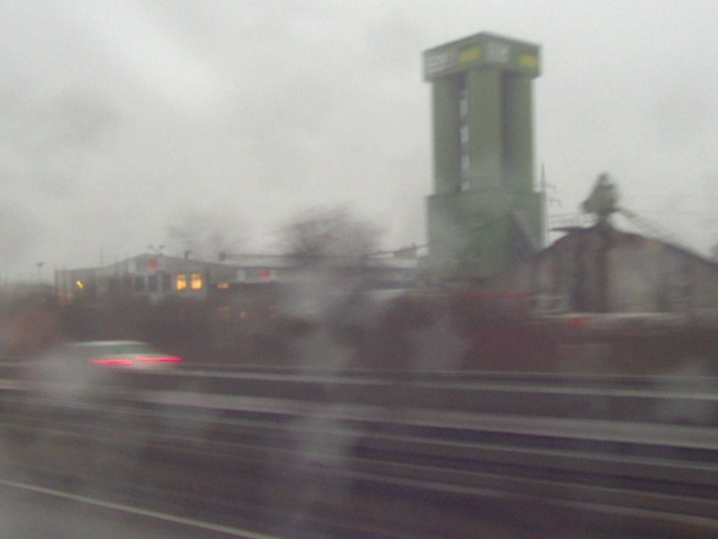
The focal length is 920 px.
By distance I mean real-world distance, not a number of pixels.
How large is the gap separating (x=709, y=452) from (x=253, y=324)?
35119mm

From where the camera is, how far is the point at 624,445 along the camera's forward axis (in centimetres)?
680

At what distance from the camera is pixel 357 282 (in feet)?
113

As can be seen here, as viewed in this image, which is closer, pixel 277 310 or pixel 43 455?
pixel 43 455

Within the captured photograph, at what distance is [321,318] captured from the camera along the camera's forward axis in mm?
34965

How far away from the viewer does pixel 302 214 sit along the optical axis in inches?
1472

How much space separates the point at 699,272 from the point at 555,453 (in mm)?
67886

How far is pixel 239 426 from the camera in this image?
854cm

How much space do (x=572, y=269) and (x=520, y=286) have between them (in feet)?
144

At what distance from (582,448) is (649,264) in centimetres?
6834

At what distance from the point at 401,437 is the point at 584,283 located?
68763 millimetres

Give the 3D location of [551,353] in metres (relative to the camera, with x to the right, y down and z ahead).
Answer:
(4.91, 2.07, 23.19)

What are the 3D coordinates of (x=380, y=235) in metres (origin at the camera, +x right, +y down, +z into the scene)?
(0.87, -1.26, 35.80)

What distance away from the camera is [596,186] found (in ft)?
244

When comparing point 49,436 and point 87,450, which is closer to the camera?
point 87,450

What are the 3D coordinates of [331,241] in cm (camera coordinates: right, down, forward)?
(-102, -101, 3503)

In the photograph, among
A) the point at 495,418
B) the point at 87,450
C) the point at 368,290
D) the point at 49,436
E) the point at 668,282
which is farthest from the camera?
the point at 668,282

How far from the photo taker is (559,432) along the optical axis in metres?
6.97

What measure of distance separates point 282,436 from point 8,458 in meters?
4.74

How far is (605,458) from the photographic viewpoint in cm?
612

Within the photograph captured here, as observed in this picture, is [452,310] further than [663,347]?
Yes

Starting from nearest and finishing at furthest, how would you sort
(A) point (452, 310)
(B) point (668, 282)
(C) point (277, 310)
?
(A) point (452, 310) → (C) point (277, 310) → (B) point (668, 282)

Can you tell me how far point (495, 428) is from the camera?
7421 millimetres
